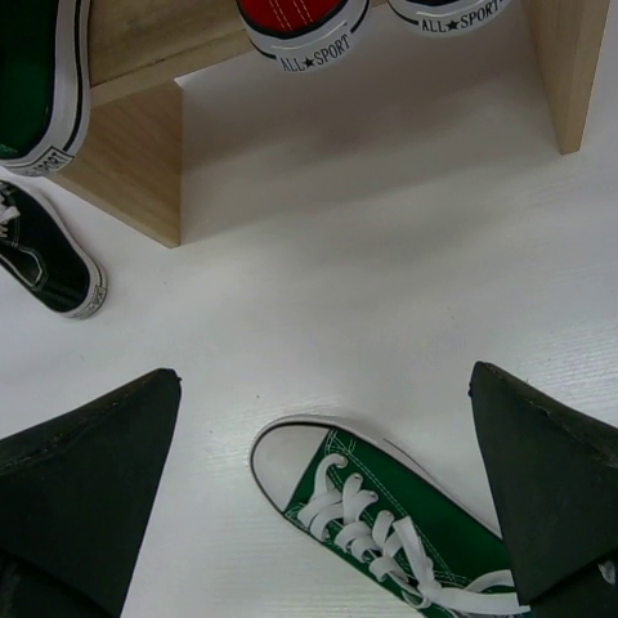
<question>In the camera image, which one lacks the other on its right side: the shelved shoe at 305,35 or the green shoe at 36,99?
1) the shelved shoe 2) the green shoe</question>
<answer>1) the shelved shoe</answer>
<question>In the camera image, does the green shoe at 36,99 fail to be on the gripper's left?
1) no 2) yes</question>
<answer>1) no</answer>
